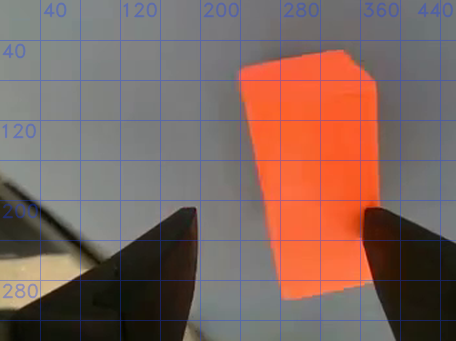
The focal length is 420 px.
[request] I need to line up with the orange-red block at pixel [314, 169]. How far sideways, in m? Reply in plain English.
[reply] I need to move sideways to line up with the orange-red block at pixel [314, 169], and the move is 0.007 meters right.
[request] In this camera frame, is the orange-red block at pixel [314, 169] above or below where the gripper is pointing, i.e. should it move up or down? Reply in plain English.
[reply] To be aimed dead at the orange-red block at pixel [314, 169], I should move in my camera view up.
